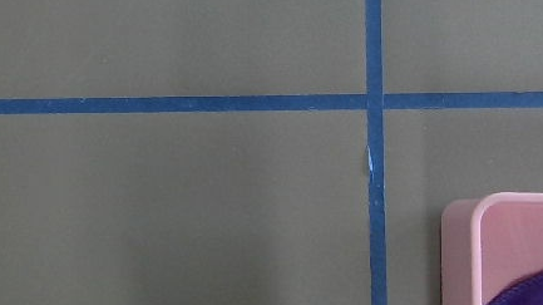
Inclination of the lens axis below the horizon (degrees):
87
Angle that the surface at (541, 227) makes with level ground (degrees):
1
